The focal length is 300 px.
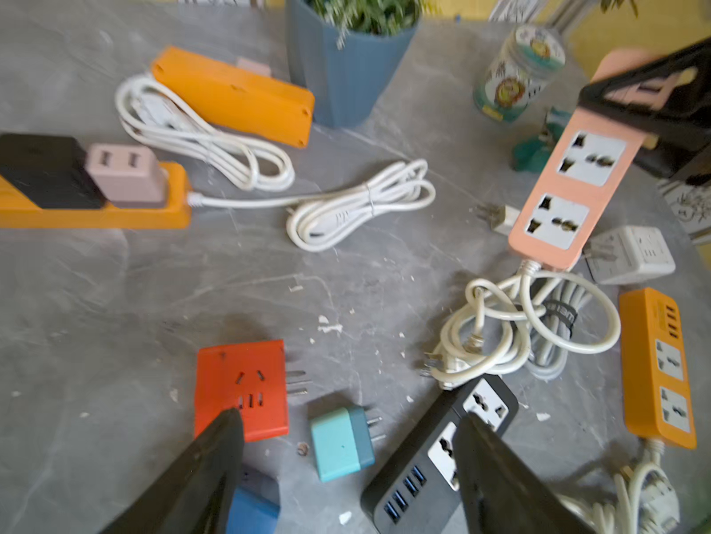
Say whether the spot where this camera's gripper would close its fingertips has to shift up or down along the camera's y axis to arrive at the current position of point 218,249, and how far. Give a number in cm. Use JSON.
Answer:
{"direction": "up", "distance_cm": 6.4}

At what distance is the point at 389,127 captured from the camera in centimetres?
39.5

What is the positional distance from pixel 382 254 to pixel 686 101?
23.7 cm

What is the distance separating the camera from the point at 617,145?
21.6cm

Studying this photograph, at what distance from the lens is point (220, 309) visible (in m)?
0.266

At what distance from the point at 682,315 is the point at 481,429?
0.528m

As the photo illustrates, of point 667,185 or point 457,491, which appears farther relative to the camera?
point 667,185

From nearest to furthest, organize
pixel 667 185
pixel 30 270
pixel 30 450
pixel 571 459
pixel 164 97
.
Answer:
pixel 30 450
pixel 30 270
pixel 164 97
pixel 571 459
pixel 667 185

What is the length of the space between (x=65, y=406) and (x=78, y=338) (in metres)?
0.046

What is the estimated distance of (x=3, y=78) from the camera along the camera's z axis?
280mm

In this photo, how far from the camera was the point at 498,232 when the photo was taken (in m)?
0.384

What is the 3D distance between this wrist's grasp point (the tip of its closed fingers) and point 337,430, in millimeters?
159

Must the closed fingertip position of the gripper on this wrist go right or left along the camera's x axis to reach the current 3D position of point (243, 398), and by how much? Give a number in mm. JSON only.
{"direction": "left", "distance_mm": 71}

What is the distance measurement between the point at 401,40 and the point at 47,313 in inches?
14.74

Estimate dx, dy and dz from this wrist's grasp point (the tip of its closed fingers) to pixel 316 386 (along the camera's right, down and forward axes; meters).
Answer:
(-0.032, 0.051, 0.172)

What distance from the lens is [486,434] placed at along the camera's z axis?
83 mm

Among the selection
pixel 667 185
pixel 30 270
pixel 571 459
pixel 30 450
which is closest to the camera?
pixel 30 450

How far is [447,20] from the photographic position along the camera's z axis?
514 millimetres

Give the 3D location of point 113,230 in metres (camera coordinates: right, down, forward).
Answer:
(-0.224, -0.032, 0.264)

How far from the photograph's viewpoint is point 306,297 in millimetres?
292

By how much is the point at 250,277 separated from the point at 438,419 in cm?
20.8

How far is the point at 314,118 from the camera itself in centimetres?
35.5

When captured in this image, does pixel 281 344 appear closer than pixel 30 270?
Yes

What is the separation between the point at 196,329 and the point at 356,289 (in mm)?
152

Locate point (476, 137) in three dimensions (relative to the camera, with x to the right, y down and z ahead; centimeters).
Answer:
(17.3, -17.6, 43.3)

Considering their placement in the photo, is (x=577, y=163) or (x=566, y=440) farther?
(x=566, y=440)

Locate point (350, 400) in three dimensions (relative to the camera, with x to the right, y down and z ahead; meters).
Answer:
(-0.005, 0.112, 0.272)
